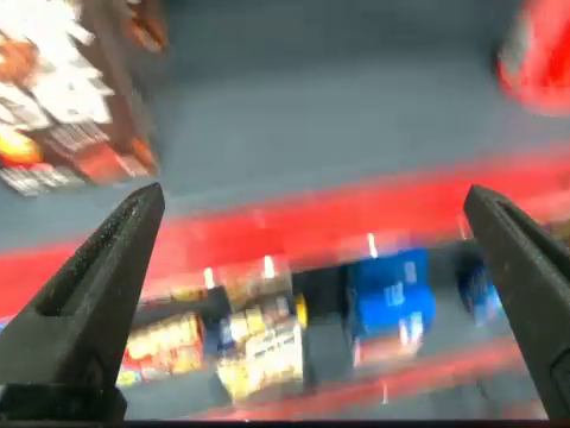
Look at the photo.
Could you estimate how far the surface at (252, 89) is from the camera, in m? It's 0.309 m away.
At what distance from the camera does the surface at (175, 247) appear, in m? Approximately 0.226 m.
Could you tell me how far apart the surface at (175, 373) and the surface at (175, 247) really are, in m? I get 0.390 m.
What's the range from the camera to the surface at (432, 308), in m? I'd say 0.480 m.
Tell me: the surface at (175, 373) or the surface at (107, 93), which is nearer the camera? The surface at (107, 93) is nearer.
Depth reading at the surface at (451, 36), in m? Somewhere near 0.352 m.
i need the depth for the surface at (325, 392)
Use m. It's about 0.538 m away.
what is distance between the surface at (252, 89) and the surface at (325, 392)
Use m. About 0.422 m.
